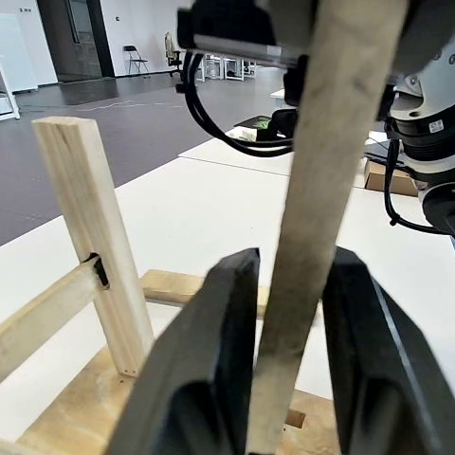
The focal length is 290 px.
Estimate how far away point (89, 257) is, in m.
0.207
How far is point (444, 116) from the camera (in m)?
0.233
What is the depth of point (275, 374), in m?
0.090
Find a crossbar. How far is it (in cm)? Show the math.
Location: (10, 331)
Opposite edges: (5, 319), (34, 352)
Span in pixels = √((34 - 5)² + (352 - 319)²) = 44 px
Actual span ≈ 2.3 cm
Depth = focal length · actual span / span in pixels = 290 · 2.3 / 44 = 15.2 cm
